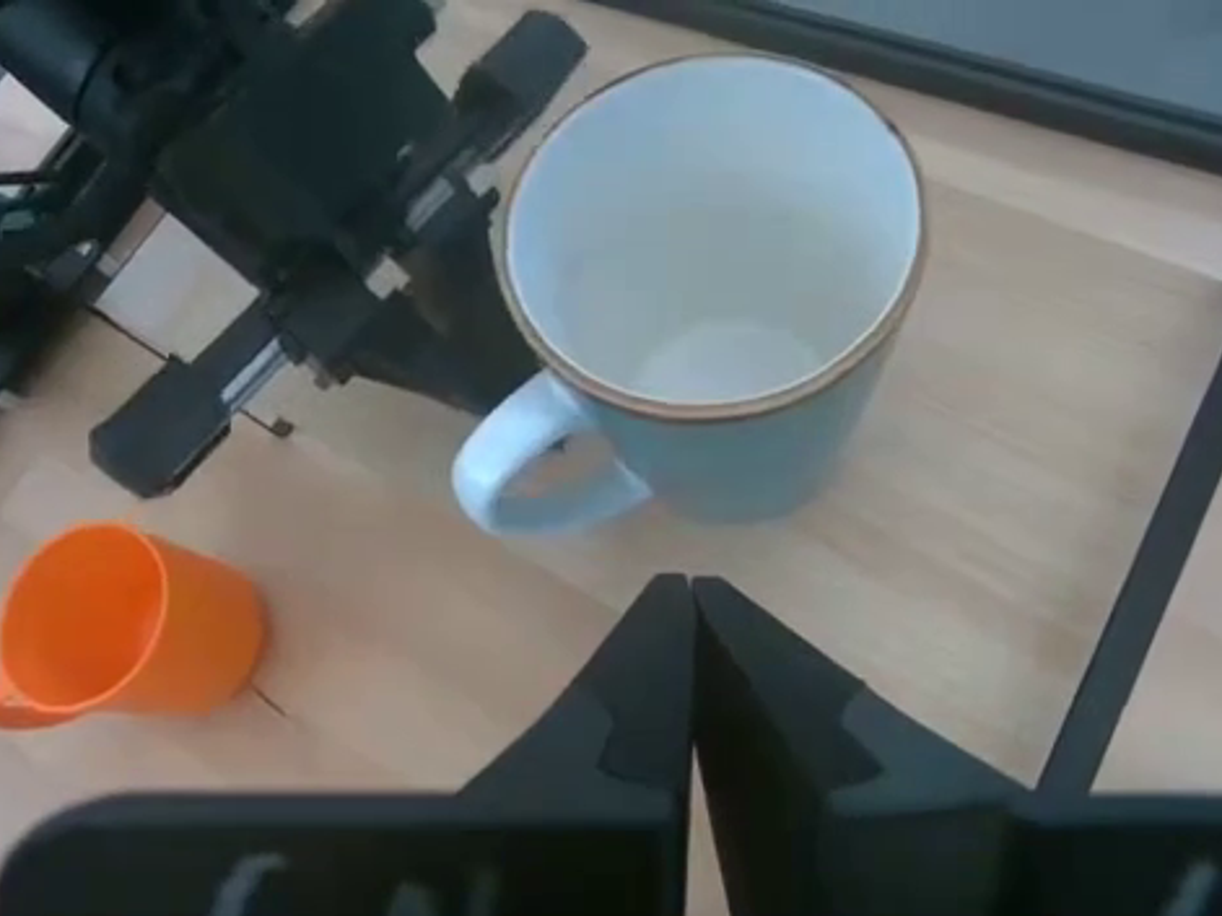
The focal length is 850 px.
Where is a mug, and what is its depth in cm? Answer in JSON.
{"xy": [120, 639], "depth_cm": 43.6}
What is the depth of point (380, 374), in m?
0.262
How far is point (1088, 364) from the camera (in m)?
0.276
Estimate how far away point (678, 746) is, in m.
0.063
